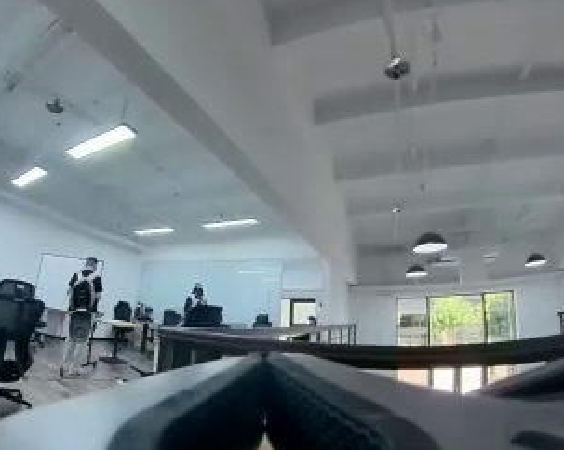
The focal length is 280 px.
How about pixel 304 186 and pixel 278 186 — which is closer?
pixel 278 186

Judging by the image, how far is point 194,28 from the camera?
4.395 ft

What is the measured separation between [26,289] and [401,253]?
635.8 centimetres

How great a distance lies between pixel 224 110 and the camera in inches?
64.32

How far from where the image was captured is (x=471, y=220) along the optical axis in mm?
5336

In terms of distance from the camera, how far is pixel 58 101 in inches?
81.53

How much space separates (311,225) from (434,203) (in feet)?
9.982

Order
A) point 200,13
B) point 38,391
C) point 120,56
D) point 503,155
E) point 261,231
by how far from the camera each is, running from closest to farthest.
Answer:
point 120,56 → point 200,13 → point 38,391 → point 503,155 → point 261,231

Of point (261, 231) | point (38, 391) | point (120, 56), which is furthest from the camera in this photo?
point (261, 231)

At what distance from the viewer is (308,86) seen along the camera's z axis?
3115 mm

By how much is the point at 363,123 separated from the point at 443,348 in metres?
3.357

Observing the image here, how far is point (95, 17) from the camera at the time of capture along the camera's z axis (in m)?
0.821

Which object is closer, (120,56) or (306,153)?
(120,56)

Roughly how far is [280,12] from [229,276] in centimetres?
428.9

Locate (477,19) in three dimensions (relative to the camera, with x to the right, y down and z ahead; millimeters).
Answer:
(1908, -1924, 2031)

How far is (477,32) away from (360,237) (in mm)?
4525

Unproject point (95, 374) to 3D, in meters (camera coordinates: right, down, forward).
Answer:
(-2.471, 2.070, 3.069)

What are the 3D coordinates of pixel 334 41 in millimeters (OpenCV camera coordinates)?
(551, -1830, 2493)

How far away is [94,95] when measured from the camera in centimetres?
273.3

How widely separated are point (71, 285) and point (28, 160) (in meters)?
2.577

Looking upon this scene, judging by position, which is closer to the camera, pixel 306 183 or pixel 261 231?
pixel 306 183

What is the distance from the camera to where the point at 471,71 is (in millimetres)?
2679

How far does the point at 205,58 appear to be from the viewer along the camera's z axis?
1446mm
